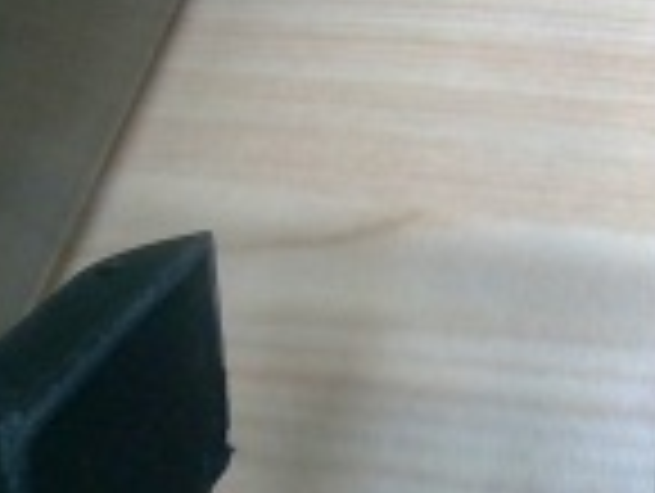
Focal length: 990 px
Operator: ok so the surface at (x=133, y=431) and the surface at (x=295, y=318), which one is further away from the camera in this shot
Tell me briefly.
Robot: The surface at (x=295, y=318), it's more distant.
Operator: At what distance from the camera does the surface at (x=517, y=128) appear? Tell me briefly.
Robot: Estimated at 165mm.
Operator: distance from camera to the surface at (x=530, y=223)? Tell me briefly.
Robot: 153mm.
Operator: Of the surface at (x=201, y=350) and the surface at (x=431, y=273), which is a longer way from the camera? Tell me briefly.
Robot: The surface at (x=431, y=273).
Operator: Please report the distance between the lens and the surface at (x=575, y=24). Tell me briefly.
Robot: It's about 176mm away.
